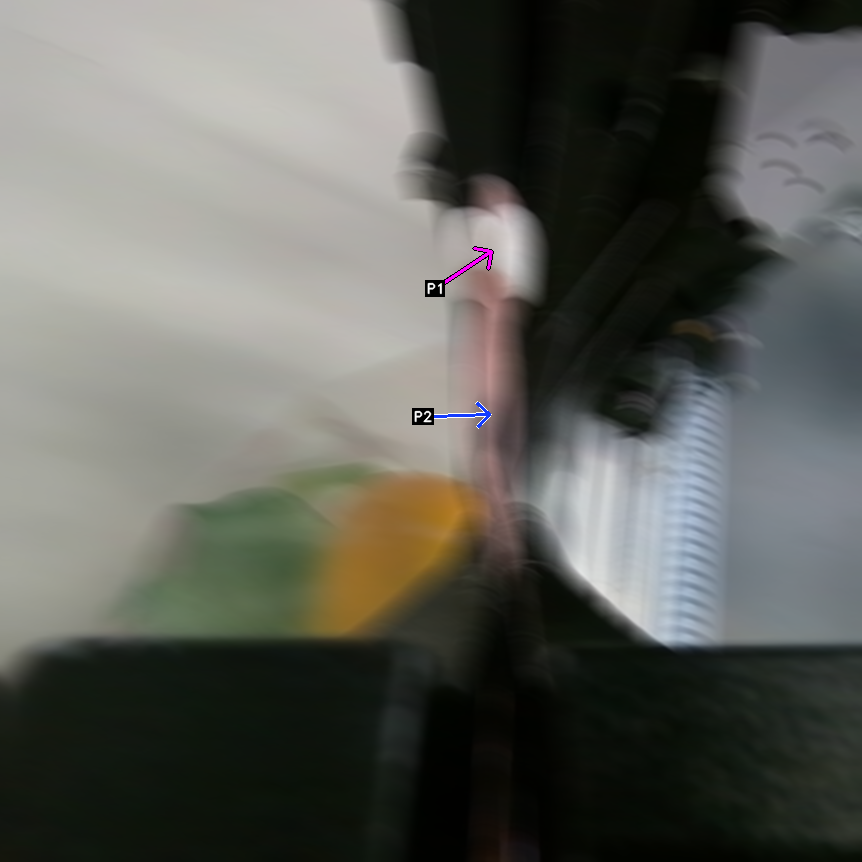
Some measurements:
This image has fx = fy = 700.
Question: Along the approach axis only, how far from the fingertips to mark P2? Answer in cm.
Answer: 0.9

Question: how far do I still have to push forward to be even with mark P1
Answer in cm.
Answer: 2.4

